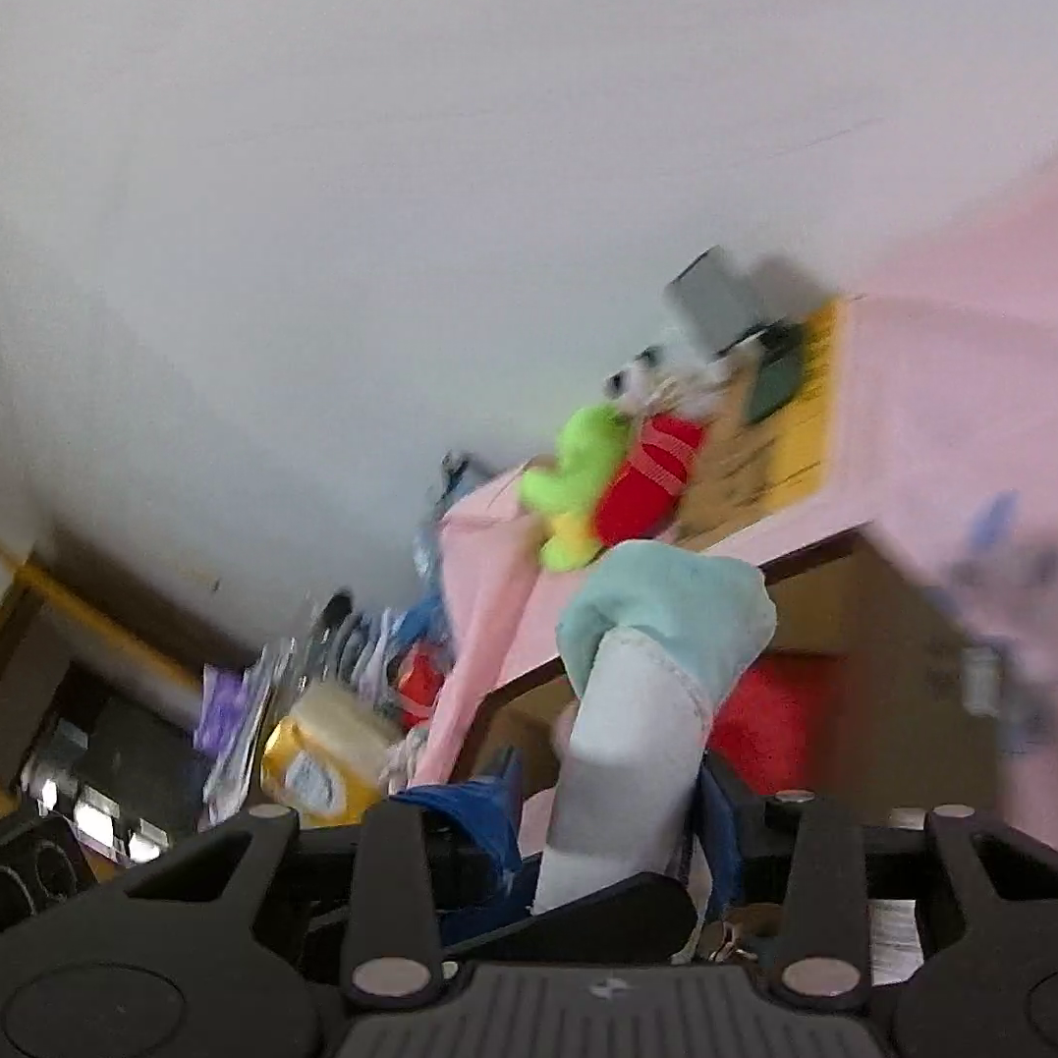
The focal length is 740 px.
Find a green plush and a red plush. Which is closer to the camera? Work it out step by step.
Green plush: pixel (592, 444), depth ~ 76.6 cm
Red plush: pixel (766, 724), depth ~ 29.1 cm
Comparison: 29.1 < 76.6
Answer: red plush
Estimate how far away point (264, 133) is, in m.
0.59
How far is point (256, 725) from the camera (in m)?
1.14
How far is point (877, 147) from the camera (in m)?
0.48
